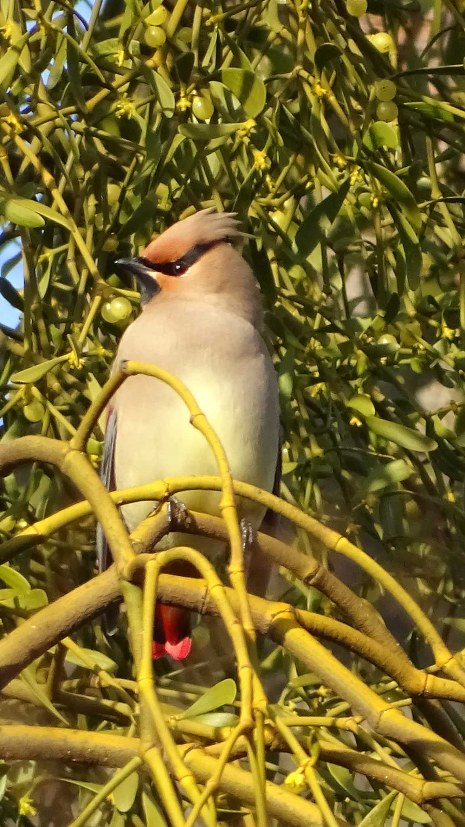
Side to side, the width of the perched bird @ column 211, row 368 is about 2 in.
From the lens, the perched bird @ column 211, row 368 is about 24 in away.
